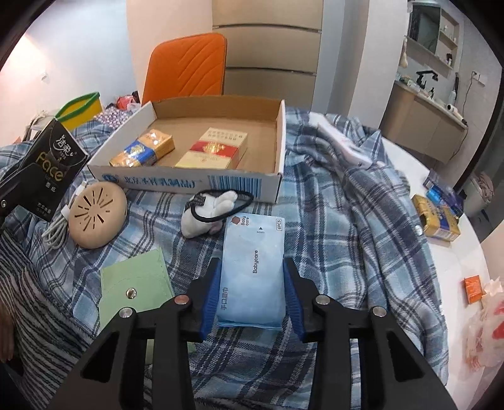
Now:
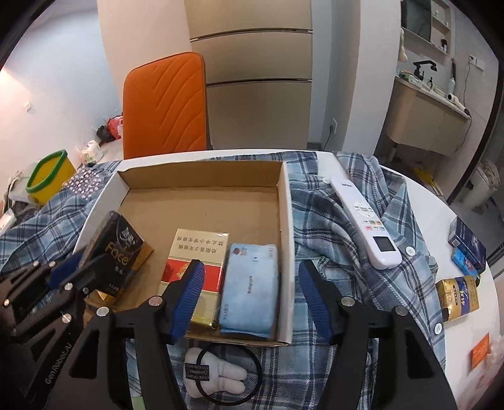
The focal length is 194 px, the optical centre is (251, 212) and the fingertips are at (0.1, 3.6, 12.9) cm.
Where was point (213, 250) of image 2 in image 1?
[234, 138]
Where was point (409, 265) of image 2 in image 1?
[380, 170]
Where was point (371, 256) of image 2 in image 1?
[345, 154]
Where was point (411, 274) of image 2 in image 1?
[382, 176]
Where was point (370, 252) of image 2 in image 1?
[345, 151]
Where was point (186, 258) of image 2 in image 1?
[210, 141]
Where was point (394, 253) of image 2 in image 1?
[366, 157]
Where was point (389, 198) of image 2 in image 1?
[365, 139]
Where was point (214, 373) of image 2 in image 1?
[209, 204]
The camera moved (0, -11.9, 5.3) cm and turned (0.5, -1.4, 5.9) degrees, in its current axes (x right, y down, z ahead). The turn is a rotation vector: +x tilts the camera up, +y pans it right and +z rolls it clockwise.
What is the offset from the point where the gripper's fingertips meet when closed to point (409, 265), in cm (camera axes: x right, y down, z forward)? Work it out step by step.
Same point in image 1: (380, 170)
Lens distortion: too large to triangulate
Depth by eye ≈ 13.9 cm
Right of the camera ≈ 15.7 cm
Down from the camera ≈ 5.2 cm
From the fingertips = (right, down, depth) − fingertips = (15.7, 5.2, 13.9) − (0.1, 3.6, 12.9) = (15.6, 1.6, 1.0) cm
Between the fingers? no
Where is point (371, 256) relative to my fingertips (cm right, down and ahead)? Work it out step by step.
Same point in image 1: (345, 154)
Lens distortion: too large to triangulate
Depth by eye ≈ 14.6 cm
Right of the camera ≈ 10.6 cm
Down from the camera ≈ 3.9 cm
From the fingertips = (right, down, depth) − fingertips = (10.6, 3.9, 14.6) − (0.1, 3.6, 12.9) = (10.5, 0.3, 1.7) cm
Between the fingers? no
